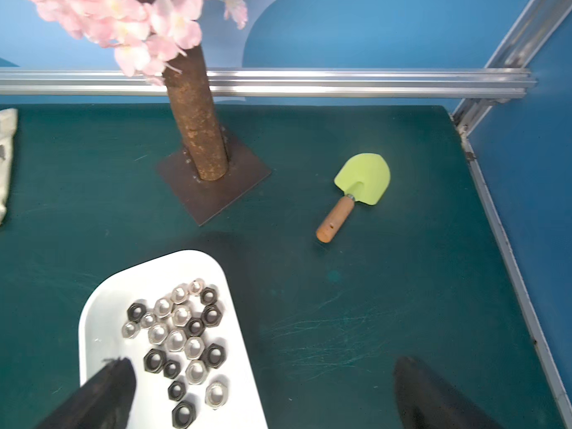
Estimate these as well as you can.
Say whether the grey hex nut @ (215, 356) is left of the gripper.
yep
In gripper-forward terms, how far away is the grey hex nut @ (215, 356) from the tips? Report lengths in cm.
18.0 centimeters
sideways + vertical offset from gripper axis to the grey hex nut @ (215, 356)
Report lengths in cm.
left: 5.3 centimeters, down: 20.2 centimeters
